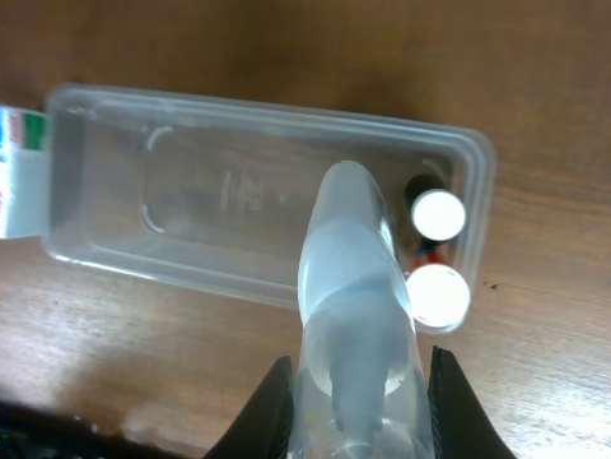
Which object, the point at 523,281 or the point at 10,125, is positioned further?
the point at 10,125

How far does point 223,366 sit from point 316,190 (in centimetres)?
19.9

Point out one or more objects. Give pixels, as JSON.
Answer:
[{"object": "translucent bottle", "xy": [351, 276]}]

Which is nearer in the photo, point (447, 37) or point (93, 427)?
point (447, 37)

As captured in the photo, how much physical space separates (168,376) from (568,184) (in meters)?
0.418

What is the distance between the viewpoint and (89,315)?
45.0 cm

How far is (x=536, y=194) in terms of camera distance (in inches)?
12.97

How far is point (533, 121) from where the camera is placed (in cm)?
32.5

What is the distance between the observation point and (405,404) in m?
0.069

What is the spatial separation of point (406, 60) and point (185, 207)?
0.803 feet

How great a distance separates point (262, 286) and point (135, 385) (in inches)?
7.15

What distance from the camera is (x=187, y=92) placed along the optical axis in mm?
397

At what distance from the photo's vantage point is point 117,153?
42.2 cm

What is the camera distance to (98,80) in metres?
0.418

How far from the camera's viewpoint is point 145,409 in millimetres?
446

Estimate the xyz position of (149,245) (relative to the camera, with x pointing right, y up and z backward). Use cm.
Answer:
(-15.4, -1.6, -42.4)

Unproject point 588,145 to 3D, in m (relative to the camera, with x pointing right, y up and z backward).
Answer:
(0.230, 0.068, -0.316)

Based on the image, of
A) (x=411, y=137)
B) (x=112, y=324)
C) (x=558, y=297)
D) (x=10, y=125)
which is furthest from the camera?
(x=112, y=324)
